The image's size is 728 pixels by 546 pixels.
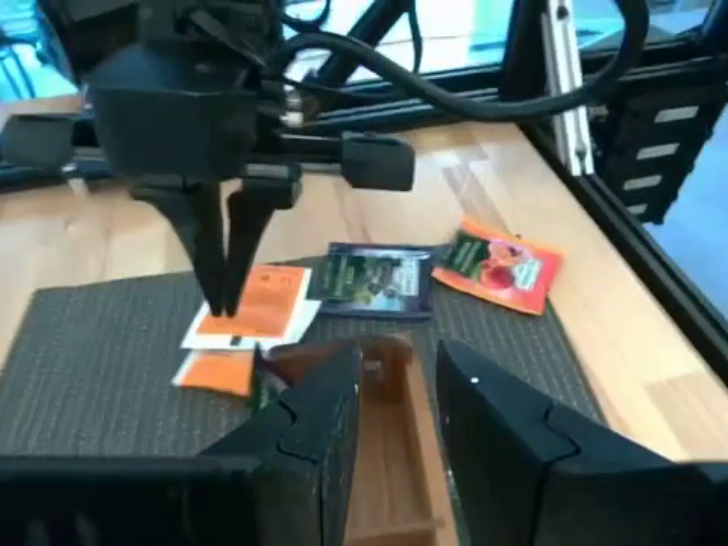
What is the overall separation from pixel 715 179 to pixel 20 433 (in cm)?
220.8

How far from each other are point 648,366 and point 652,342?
0.020 meters

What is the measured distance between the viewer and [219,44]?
0.201 meters

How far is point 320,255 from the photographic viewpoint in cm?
37.1

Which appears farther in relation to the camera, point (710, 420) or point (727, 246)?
point (727, 246)

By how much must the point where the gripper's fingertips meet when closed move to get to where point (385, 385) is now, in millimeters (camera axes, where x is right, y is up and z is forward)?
(3, -41, 155)

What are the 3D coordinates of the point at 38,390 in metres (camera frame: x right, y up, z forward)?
(-0.201, -0.072, 0.296)

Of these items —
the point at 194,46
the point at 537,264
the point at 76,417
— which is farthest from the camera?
the point at 537,264

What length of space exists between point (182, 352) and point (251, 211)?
0.418 ft

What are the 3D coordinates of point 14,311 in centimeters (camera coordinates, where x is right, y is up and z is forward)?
(-24.8, -2.7, 34.0)

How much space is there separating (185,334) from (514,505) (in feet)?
0.950

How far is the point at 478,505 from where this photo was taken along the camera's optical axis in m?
0.081

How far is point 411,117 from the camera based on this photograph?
1.567 feet

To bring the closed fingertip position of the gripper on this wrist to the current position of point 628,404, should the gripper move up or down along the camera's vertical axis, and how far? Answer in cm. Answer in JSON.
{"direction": "down", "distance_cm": 5.5}

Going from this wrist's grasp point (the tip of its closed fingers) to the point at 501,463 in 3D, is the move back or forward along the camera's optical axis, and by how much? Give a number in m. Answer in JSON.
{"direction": "back", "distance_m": 0.038}

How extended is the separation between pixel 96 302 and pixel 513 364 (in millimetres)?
287

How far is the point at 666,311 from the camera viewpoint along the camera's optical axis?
333 mm

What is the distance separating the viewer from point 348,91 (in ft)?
1.582

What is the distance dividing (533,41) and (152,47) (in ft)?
1.186

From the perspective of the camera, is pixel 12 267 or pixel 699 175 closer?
pixel 12 267

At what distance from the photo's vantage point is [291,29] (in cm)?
23.1

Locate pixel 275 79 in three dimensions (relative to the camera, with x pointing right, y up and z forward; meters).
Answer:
(-0.039, 0.085, 0.215)

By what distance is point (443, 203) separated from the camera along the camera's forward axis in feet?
1.343

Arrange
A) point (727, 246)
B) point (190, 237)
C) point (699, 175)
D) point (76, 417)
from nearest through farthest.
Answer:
1. point (190, 237)
2. point (76, 417)
3. point (727, 246)
4. point (699, 175)

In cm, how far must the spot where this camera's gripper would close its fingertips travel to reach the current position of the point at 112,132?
13.0

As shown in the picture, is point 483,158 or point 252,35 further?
point 483,158

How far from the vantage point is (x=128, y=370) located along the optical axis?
0.996 ft
